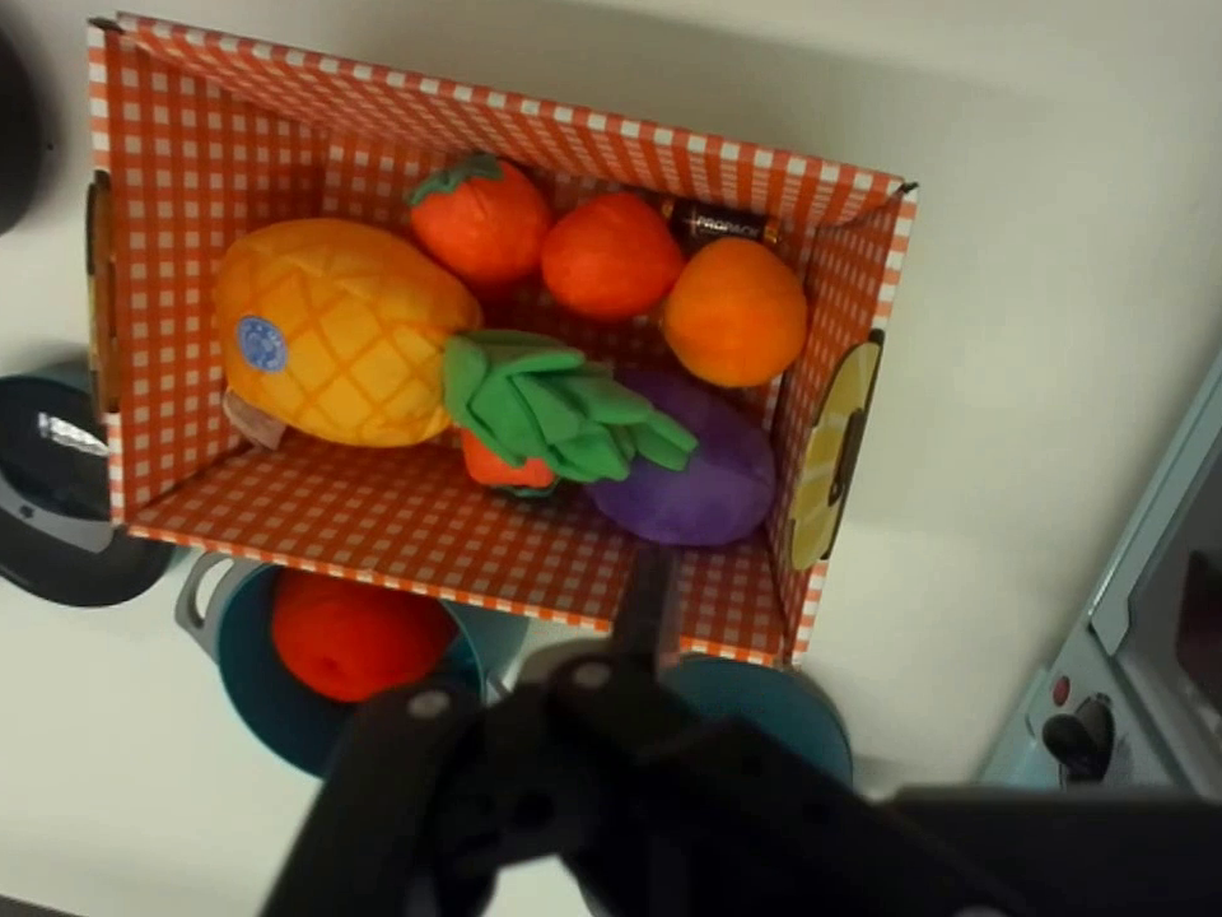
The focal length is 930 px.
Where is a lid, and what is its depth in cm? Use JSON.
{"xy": [55, 510], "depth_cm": 41.5}
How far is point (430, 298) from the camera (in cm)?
33.8
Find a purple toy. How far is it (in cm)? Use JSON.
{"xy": [703, 489], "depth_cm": 35.6}
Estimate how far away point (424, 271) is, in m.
0.344
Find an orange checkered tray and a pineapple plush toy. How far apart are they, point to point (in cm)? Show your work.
Orange checkered tray: pixel (499, 112), depth ~ 29.7 cm
Pineapple plush toy: pixel (340, 334), depth ~ 32.4 cm
Difference across the image ~ 9.1 cm
Depth difference = 32.4 - 29.7 = 2.7 cm
Straight-line distance = sqrt(difference across the image**2 + depth difference**2) = sqrt(9.1**2 + 2.7**2) = 9.5 cm
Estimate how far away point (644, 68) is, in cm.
37.6
